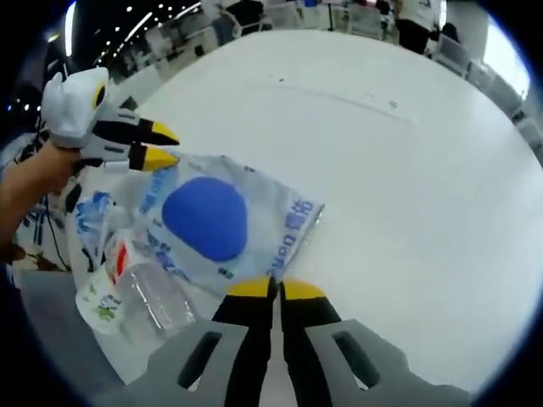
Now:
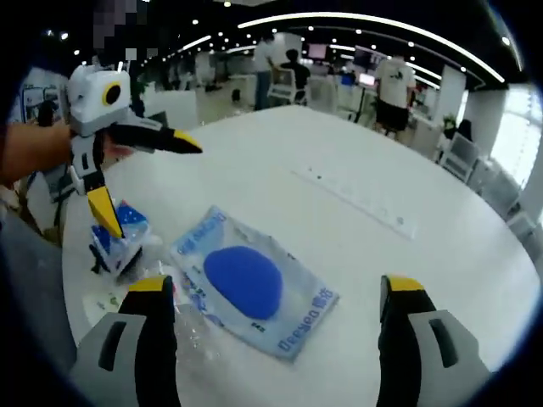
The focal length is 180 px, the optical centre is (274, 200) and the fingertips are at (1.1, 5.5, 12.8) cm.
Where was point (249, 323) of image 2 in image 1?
[215, 270]
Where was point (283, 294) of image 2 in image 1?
[249, 222]
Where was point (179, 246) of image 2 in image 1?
[140, 205]
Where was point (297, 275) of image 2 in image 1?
[262, 192]
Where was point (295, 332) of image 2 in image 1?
[269, 272]
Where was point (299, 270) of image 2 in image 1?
[263, 185]
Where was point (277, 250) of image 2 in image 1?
[232, 168]
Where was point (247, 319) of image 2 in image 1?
[214, 265]
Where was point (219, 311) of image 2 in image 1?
[185, 264]
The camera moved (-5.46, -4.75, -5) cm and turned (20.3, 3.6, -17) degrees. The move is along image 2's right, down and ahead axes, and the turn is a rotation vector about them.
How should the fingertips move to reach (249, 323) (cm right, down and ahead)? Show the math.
In image 1: (215, 270)
Lens distortion: significant, but it mostly cancels in the depth
With the camera's turn undone = (215, 270) rotated by (-20.3, -3.6, 17) degrees = (154, 332)
Disparity in x = 154 - 249 = -95 px
Pixels from centre = 154 - 274 = -120 px
Depth = (focal length · move right - pixels from centre · move ahead) / disparity = (180 · (-5.46) - (-120) · (-5)) / (-95) = (-982.8 - 600) / (-95) = -1582.8 / (-95) = 16.7 cm
Right of the camera ≈ -2.9 cm
Down from the camera ≈ 13.9 cm
Offset = (right, down, depth) - fingertips = (-2.9, 13.9, 16.7) - (1.1, 5.5, 12.8) = (-4.0, 8.4, 3.9) cm
Is that point where the fingertips would close? no
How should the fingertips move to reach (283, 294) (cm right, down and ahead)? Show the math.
In image 1: (249, 222)
Lens distortion: small
With the camera's turn undone = (249, 222) rotated by (-20.3, -3.6, 17) degrees = (218, 281)
Disparity in x = 218 - 283 = -65 px
Pixels from centre = 218 - 274 = -56 px
Depth = (focal length · move right - pixels from centre · move ahead) / disparity = (180 · (-5.46) - (-56) · (-5)) / (-65) = (-982.8 - 280) / (-65) = -1262.8 / (-65) = 19.4 cm
Right of the camera ≈ 1.1 cm
Down from the camera ≈ 11.3 cm
Offset = (right, down, depth) - fingertips = (1.1, 11.3, 19.4) - (1.1, 5.5, 12.8) = (0.0, 5.8, 6.6) cm
Is that point where the fingertips would close? no
